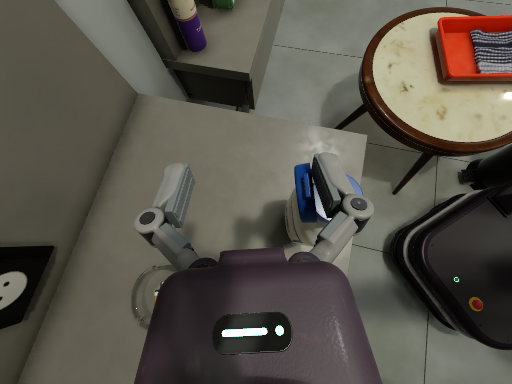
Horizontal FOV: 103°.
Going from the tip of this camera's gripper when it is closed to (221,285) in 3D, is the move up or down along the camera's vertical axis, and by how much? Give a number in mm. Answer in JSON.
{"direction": "down", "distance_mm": 40}

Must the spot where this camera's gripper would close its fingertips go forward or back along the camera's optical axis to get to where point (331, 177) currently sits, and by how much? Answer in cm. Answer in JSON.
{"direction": "back", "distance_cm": 2.1}

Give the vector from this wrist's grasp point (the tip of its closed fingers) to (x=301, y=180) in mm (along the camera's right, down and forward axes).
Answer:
(29, 8, -1)

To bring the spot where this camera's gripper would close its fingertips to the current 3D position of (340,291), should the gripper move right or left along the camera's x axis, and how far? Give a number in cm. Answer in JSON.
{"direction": "right", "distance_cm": 2.5}

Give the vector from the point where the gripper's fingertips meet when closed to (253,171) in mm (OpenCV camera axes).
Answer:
(-2, -24, 259)

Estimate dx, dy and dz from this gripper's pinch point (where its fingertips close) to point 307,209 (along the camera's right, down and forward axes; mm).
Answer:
(33, 25, -1)

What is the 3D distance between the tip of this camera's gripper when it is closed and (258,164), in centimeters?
26.4

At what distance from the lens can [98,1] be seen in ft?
1.090

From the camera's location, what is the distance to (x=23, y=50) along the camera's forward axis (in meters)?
0.244

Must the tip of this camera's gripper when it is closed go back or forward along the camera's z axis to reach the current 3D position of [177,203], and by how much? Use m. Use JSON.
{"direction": "back", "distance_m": 0.022}

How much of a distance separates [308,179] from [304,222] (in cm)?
3.0

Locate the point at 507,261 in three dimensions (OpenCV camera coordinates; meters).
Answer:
(0.960, 0.265, 0.772)

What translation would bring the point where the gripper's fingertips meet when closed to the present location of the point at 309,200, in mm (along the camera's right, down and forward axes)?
(33, 19, -4)

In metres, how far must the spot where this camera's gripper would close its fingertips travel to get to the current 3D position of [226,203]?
0.256

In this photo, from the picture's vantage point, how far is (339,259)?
1.099ft

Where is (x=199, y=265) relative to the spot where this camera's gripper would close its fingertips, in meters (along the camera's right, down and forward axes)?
(-0.017, 0.041, -0.048)

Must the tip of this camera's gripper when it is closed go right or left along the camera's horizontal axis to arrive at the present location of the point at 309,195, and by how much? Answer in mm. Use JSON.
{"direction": "right", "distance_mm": 32}

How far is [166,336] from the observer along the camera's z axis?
49mm

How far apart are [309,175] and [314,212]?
0.071 feet
